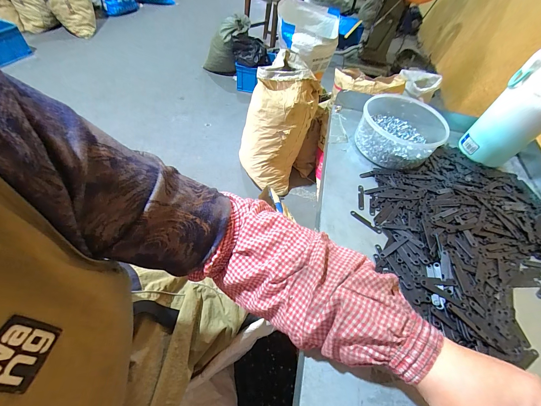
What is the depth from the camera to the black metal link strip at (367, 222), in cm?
37.6
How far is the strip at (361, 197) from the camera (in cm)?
40.7
